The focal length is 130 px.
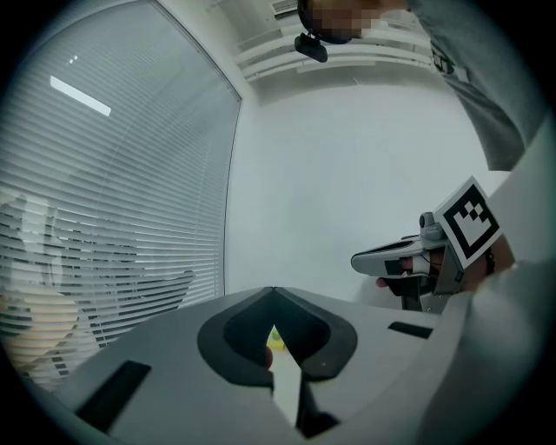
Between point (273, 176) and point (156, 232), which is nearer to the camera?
point (156, 232)

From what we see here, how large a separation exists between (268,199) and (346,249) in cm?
53.5

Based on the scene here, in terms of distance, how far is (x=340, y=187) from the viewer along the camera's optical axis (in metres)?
0.69

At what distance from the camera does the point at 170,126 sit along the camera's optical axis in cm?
38.9

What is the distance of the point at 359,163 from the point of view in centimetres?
66.3

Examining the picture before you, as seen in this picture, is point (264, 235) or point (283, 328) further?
point (264, 235)

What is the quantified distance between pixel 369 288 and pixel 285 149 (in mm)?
993

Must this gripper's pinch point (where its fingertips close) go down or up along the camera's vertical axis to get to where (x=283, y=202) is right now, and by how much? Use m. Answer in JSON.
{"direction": "up", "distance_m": 0.179}

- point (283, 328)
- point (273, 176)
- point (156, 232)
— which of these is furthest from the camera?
point (273, 176)

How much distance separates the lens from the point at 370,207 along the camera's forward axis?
0.63m

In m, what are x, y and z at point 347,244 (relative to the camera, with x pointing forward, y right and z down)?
(0.645, 0.376, 0.112)

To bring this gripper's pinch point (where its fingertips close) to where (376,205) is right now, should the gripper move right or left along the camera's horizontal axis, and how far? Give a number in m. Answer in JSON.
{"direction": "right", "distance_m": 0.537}

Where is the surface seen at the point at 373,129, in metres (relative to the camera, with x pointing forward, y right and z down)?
(0.642, 0.634, -0.623)

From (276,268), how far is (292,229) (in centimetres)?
24.5

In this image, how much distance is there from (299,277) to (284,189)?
0.52 meters

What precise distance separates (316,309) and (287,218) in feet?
2.29

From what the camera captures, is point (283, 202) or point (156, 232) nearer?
point (156, 232)

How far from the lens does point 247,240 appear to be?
2.637 feet

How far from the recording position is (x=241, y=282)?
72.4 centimetres

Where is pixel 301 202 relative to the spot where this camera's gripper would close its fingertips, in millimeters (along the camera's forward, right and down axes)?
(637, 134, -175)

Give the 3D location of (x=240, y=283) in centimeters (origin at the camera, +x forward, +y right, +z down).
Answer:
(72.0, -22.0, 35.5)

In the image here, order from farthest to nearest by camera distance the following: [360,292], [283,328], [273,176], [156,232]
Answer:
[273,176] → [360,292] → [156,232] → [283,328]

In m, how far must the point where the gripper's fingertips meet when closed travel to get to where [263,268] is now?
0.69

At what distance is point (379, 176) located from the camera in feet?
2.03

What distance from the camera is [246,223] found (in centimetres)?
82.3

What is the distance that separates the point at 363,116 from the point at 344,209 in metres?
0.71

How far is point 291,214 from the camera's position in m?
0.76
